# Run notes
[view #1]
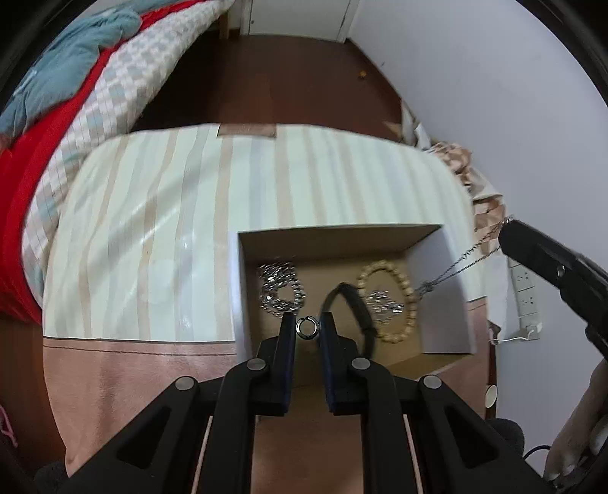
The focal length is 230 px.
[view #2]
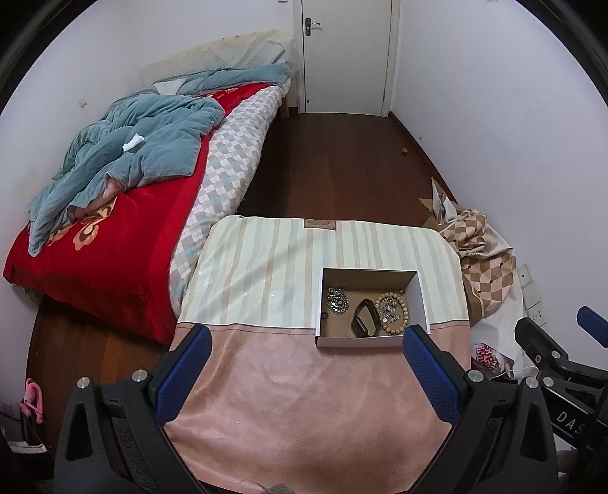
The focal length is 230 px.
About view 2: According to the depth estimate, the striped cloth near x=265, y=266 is 46.9cm from the camera.
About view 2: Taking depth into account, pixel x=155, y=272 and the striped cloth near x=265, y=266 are 24.1cm apart.
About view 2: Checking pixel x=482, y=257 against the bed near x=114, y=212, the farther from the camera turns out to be pixel x=482, y=257.
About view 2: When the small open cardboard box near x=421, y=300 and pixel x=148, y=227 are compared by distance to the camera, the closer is the small open cardboard box near x=421, y=300.
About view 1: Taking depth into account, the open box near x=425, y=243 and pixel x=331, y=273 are 9.7cm apart.
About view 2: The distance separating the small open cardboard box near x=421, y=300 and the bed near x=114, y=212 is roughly 83.4cm.
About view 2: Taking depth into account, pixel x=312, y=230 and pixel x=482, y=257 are 69.4cm apart.
